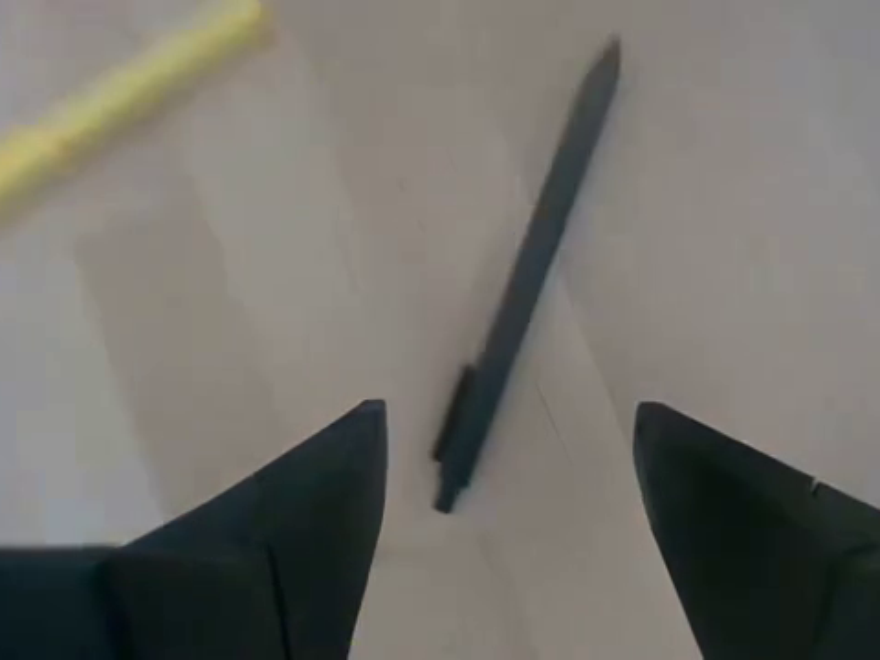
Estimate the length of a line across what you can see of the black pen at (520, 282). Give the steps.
Actual size ≈ 14.8 cm
Edge pixels: (435, 508), (612, 40)
Apparent size = sqrt((612 - 435)^2 + (508 - 40)^2) = 500 px
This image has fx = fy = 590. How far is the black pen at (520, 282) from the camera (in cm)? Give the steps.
Distance = focal length * actual size / apparent size = 590 * 14.8 / 500 = 17.5 cm
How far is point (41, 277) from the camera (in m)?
0.190
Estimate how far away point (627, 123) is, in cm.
17.2
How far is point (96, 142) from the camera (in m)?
0.188
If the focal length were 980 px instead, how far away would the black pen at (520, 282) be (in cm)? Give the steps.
Distance = focal length * actual size / apparent size = 980 * 14.8 / 500 = 29.0 cm
